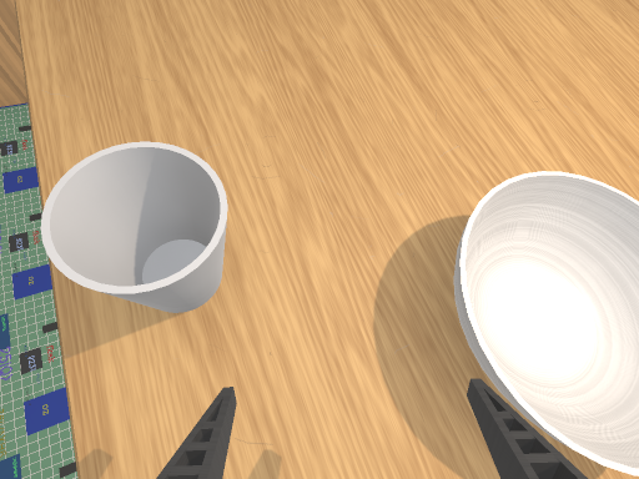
When the cup at pixel (x=140, y=226) and the bowl at pixel (x=558, y=308) are compared by camera distance, the farther is the bowl.
The bowl at pixel (x=558, y=308) and the cup at pixel (x=140, y=226) are 0.276 m apart.
Pixel (x=614, y=85) is at a depth of 0.363 m.
Pixel (x=5, y=24) lies at roughly 1.052 m from the camera.
In the depth comparison of pixel (x=539, y=200) and pixel (x=408, y=115), the closer one is pixel (x=539, y=200).
Relative to the camera, pixel (x=230, y=211) sits at a depth of 0.236 m.
The distance from pixel (x=86, y=197) to pixel (x=408, y=115) is 0.250 m.
